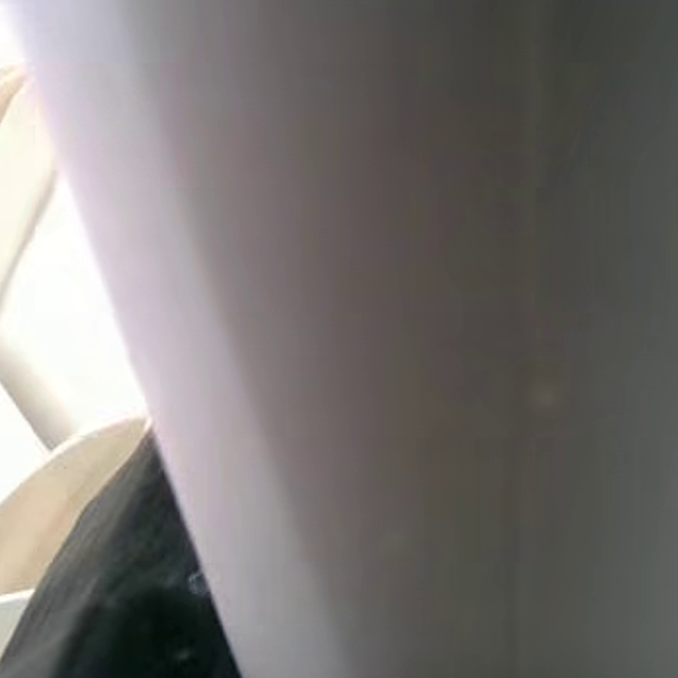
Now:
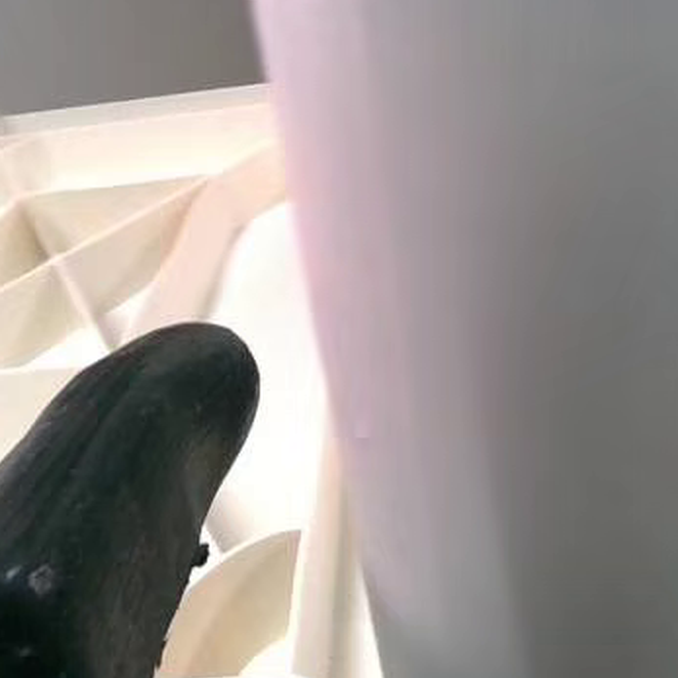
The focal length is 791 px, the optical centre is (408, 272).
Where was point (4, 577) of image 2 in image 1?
moved
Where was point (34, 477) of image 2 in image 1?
on the gripper
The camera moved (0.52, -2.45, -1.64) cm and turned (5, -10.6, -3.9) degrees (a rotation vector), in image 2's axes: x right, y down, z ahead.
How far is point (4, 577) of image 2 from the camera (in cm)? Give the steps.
Same point in image 1: it moved, so can't triangulate
Estimated depth ≈ 5.6 cm
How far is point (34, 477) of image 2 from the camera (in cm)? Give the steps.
Same point in image 1: it moves with the camera, so can't triangulate
Estimated depth ≈ 6.3 cm
